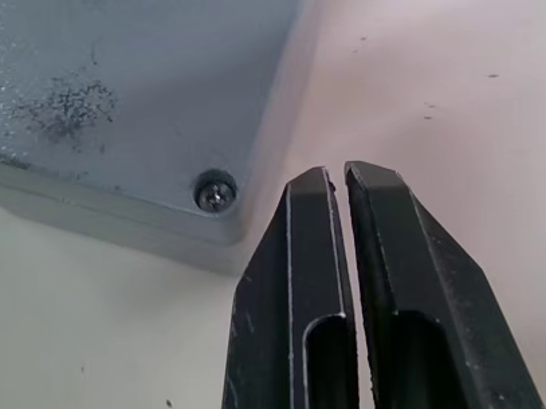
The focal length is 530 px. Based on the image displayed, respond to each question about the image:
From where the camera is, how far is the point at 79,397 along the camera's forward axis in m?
0.131

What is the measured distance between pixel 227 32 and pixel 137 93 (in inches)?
0.83

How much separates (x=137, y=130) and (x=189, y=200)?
17mm

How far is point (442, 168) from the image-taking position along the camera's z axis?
5.86 inches

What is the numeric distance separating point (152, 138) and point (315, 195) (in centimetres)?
3.1

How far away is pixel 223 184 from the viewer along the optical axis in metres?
0.090

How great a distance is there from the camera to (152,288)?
138 mm

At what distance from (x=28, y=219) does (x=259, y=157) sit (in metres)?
0.077

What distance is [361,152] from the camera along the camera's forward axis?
14.9 cm

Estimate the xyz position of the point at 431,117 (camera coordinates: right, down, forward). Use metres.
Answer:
(0.048, -0.026, 0.154)

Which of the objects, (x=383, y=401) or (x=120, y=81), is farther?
(x=120, y=81)

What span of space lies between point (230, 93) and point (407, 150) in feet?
0.234

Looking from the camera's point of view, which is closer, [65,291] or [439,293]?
[439,293]

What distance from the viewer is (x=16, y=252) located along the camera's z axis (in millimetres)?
140

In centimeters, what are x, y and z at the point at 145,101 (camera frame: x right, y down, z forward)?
(-2.3, -1.9, 9.5)

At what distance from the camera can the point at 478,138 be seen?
0.500 ft

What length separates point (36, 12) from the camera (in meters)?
0.101

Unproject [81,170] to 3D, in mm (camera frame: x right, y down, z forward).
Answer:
(-33, -6, 91)

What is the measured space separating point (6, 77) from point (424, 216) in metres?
0.079

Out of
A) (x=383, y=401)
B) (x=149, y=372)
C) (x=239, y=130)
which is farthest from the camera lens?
(x=149, y=372)

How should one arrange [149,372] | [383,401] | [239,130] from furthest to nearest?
1. [149,372]
2. [239,130]
3. [383,401]

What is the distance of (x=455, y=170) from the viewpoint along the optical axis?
0.149 m
